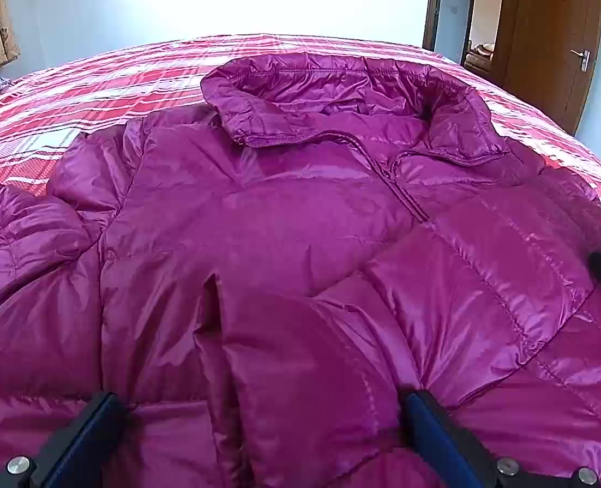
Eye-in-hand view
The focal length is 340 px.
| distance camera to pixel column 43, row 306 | 10 cm |
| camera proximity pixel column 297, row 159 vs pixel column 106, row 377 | pixel column 106, row 377 |
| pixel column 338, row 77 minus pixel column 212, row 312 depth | 19 cm |
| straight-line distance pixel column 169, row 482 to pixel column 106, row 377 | 4 cm |
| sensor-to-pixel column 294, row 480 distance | 7 cm |
